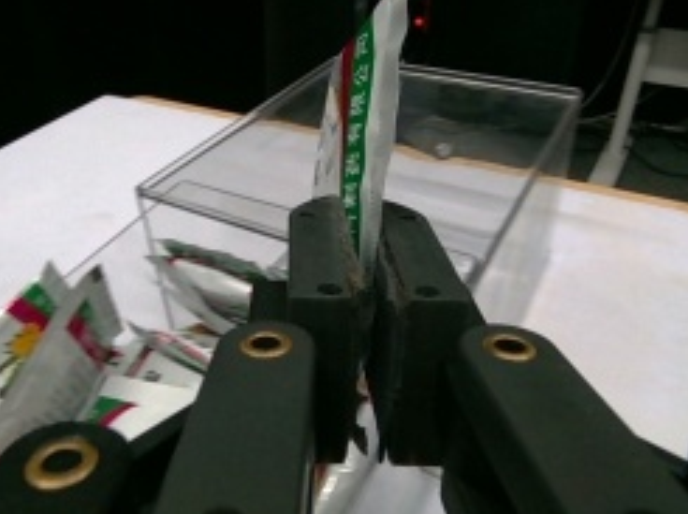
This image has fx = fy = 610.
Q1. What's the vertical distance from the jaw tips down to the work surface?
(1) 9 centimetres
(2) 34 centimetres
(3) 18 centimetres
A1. (3)

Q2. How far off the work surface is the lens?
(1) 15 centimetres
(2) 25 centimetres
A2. (2)

